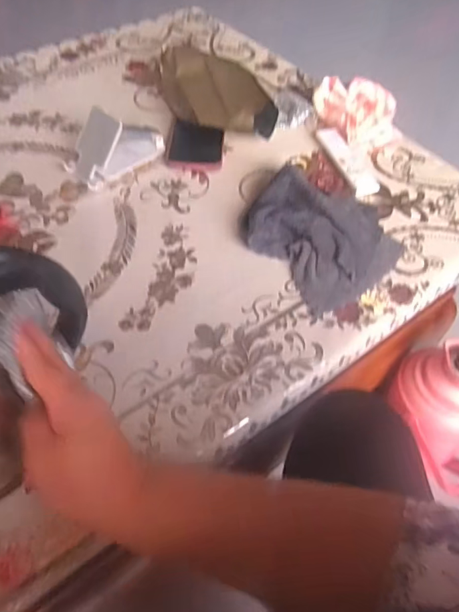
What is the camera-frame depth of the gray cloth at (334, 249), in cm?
58.9
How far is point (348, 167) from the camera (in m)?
0.684
